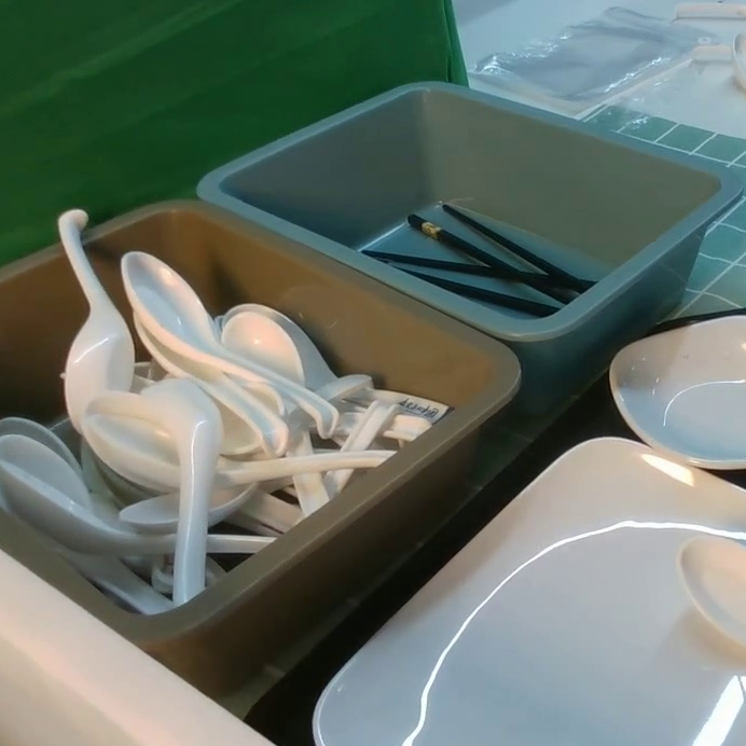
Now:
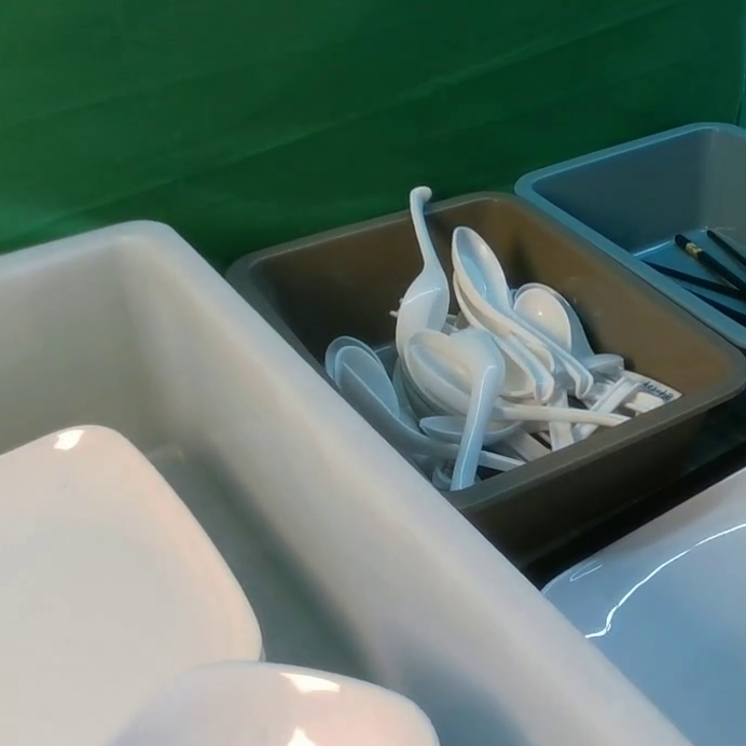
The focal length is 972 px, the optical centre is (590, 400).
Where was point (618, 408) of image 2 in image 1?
[376, 440]
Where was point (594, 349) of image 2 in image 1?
[335, 371]
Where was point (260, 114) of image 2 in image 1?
out of view
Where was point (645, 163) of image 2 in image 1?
[353, 139]
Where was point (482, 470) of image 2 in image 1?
[217, 558]
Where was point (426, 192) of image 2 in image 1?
[80, 216]
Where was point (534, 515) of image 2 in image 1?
[297, 595]
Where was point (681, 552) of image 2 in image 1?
[485, 596]
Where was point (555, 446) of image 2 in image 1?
[306, 508]
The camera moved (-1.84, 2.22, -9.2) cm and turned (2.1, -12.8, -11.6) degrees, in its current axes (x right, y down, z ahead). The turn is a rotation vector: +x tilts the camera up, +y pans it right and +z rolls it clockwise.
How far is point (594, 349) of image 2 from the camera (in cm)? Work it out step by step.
In image 1: (335, 371)
Lens distortion: small
Corrected for the turn = (335, 371) rotated by (-2.1, 12.8, 11.6) degrees = (564, 379)
Shift in x = 564 - 594 = -30 px
Pixels from centre = 564 - 590 = -26 px
Depth = (focal length * move right - pixels from centre * move ahead) / shift = (972 * (-1.84) - (-26) * (-9.2)) / (-30) = (-1788.48 - 239.2) / (-30) = -2027.68 / (-30) = 67.6 cm
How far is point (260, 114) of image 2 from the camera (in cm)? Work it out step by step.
In image 1: out of view, so can't triangulate
Depth ~ 63.3 cm
